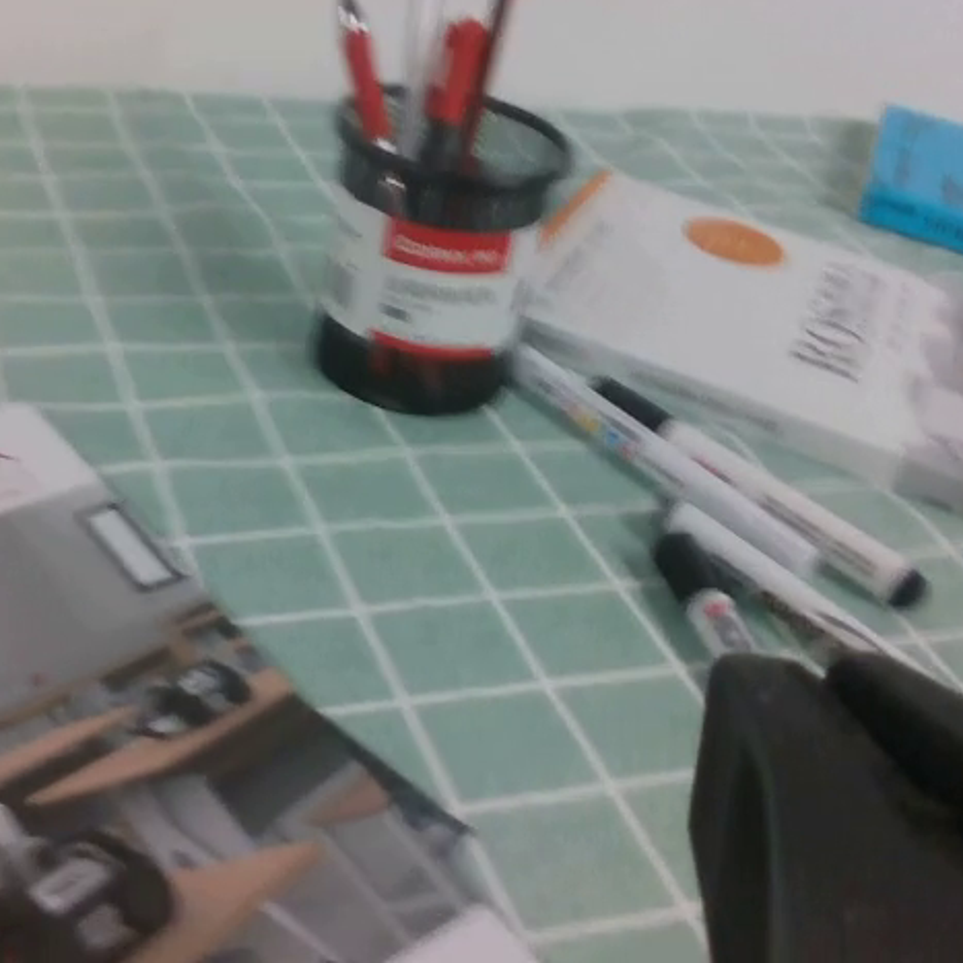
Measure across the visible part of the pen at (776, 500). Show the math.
Physical span ≈ 15.9 cm
Endpoints: (595, 380), (921, 597)
Span in the image = √((921 - 595)² + (597 - 380)²) = 392 px
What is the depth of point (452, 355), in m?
0.513
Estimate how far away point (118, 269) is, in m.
0.597
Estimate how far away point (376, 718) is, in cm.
37.6
